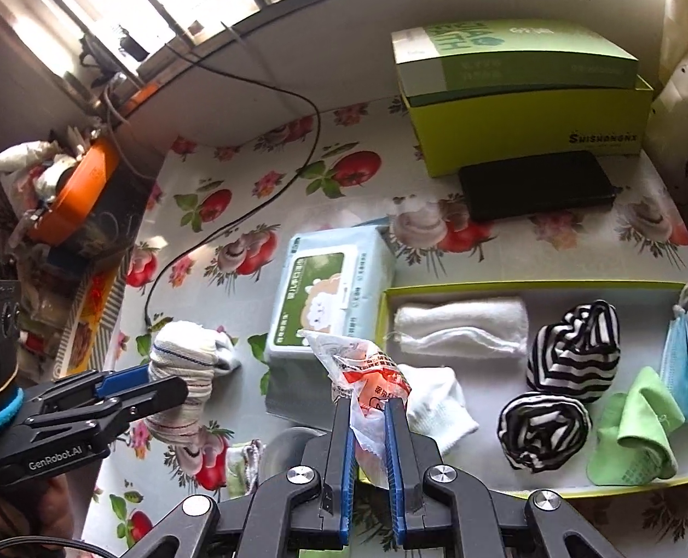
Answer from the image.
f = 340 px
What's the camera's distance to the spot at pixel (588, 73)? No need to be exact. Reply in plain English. Relative to the camera, the spot at pixel (588, 73) sits at a depth of 21 cm.
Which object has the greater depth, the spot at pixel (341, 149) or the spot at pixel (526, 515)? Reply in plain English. Of the pair the spot at pixel (341, 149) and the spot at pixel (526, 515), the one farther out is the spot at pixel (341, 149).
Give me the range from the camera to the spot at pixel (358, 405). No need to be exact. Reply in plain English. The photo places the spot at pixel (358, 405) at a depth of 12 cm.
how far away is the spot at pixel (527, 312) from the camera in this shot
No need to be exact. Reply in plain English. The z-distance from the camera to the spot at pixel (527, 312) is 23 cm.
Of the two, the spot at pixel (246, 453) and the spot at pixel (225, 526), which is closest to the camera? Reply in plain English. Of the spot at pixel (246, 453) and the spot at pixel (225, 526), the shallower in depth is the spot at pixel (225, 526).
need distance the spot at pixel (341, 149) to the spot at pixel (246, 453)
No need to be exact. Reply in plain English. The direct distance between the spot at pixel (341, 149) and the spot at pixel (246, 453) works out to 40 cm.
